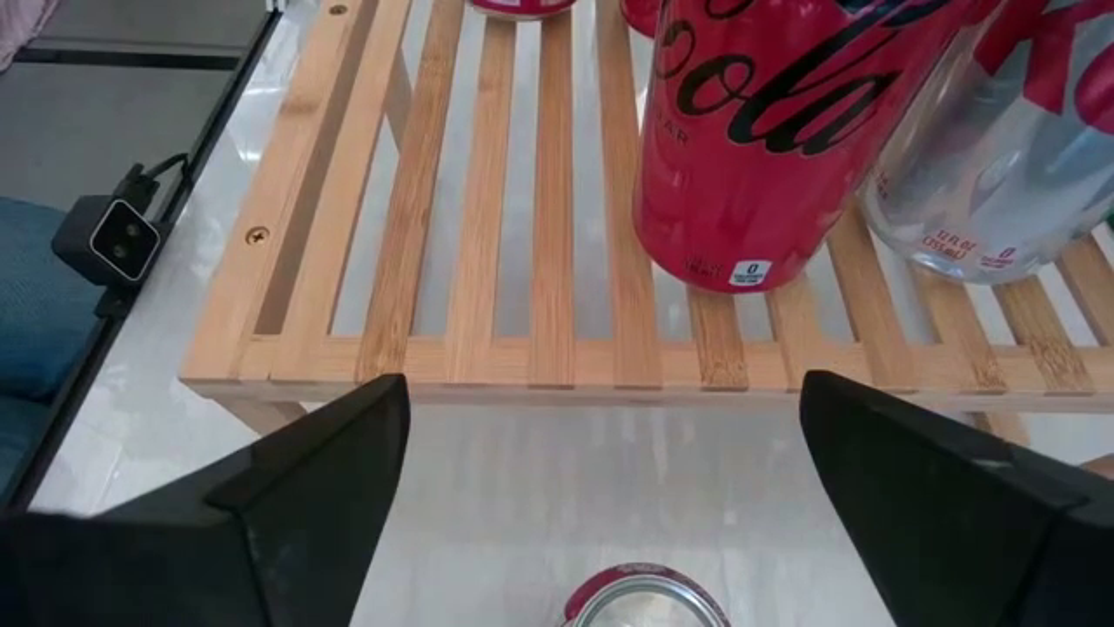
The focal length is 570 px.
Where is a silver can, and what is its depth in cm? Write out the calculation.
Position in the image: (636, 594)
Endpoints: (573, 594), (709, 594)
Size in the image = 709 - 573 = 136 px
Real size ≈ 4.6 cm
Distance = focal length * real size / size in the image = 570 * 4.6 / 136 = 19.3 cm
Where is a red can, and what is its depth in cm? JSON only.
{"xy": [787, 79], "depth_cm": 11.6}
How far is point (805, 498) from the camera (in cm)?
31.9
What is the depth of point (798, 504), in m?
0.32
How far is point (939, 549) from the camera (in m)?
0.07
